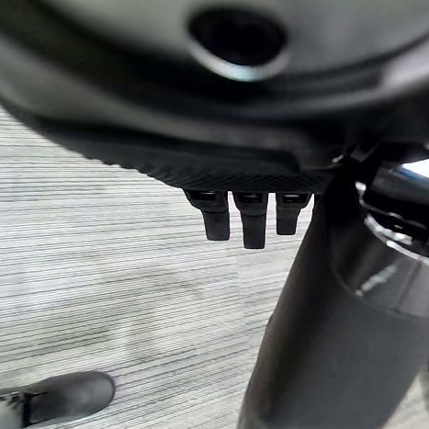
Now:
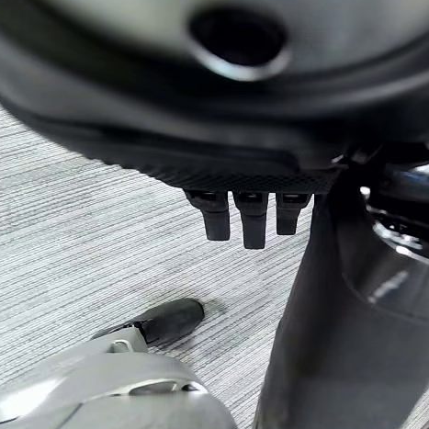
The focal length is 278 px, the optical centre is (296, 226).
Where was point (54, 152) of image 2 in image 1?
hidden
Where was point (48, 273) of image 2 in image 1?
out of view
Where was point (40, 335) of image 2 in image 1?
out of view
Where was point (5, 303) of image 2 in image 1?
out of view
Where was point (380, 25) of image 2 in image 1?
on the gripper
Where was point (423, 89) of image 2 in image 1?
on the gripper
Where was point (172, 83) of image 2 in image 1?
on the gripper
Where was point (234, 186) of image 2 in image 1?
on the gripper
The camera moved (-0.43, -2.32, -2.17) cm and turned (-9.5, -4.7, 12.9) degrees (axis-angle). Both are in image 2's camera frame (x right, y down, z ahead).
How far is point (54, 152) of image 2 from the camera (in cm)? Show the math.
Match in image 1: hidden, so can't triangulate
Depth by eye ~ 53.3 cm
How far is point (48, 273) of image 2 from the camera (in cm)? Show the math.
Match in image 1: out of view, so can't triangulate
Depth by eye ~ 50.7 cm
